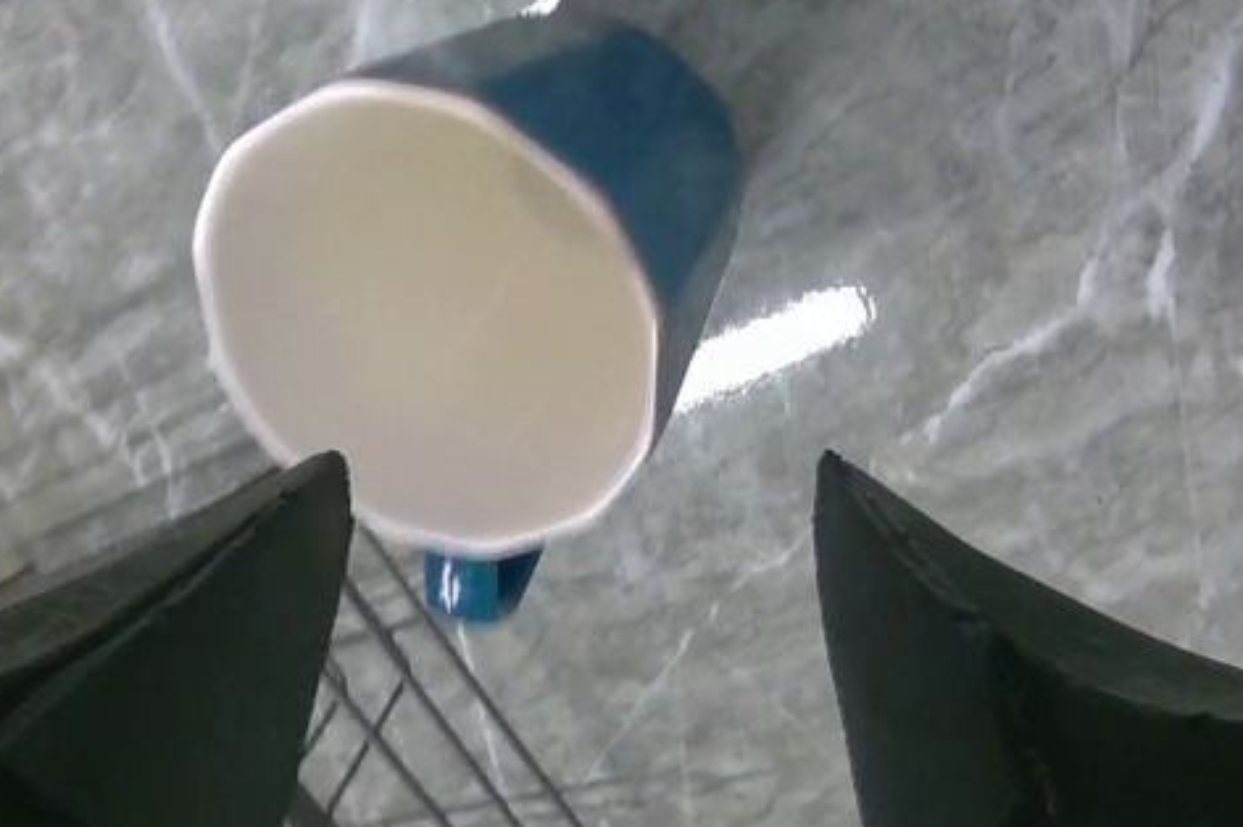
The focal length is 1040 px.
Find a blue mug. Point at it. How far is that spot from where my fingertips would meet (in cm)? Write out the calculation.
Where the fingertips would meet: at (576, 484), depth ≈ 14.9 cm
Blue mug: at (462, 256), depth ≈ 16.7 cm
Forward = object depth - fingertip depth = 16.7 - 14.9 = 1.8 cm
Right of the fingertips ≈ -1.9 cm
Down from the fingertips ≈ -3.4 cm
Total distance = sqrt(forward^2 + right^2 + down^2) = sqrt(1.8^2 + (-1.9)^2 + (-3.4)^2) = 4.3 cm
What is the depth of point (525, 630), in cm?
35.2
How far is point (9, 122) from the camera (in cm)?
31.6
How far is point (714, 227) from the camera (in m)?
0.206
